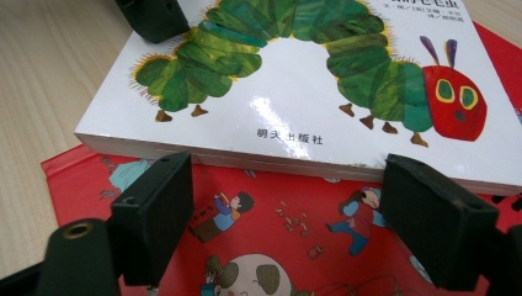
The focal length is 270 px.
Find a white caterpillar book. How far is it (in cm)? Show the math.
Location: (302, 86)
Endpoints: (116, 60), (509, 100)
Size in pixels = sqrt((509 - 116)^2 + (100 - 60)^2) = 395 px
Physical size: about 15.6 cm
Distance from the camera = focal length * physical size / size in pixels = 270 * 15.6 / 395 = 10.7 cm
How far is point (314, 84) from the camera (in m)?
0.104
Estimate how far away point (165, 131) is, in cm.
9.2
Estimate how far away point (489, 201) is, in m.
0.095
